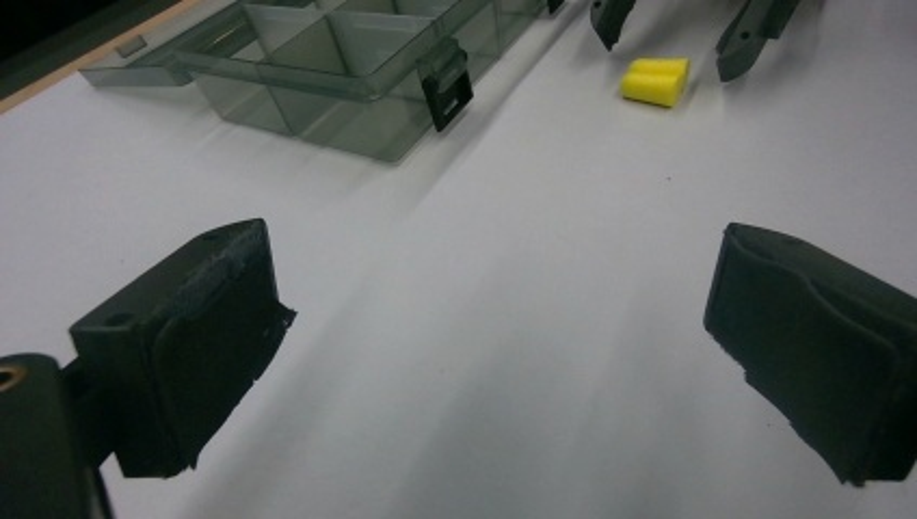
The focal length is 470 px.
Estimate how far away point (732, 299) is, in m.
0.080
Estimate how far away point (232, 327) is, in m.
0.078
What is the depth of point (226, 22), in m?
0.242
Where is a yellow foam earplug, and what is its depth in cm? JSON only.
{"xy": [654, 81], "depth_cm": 19.4}
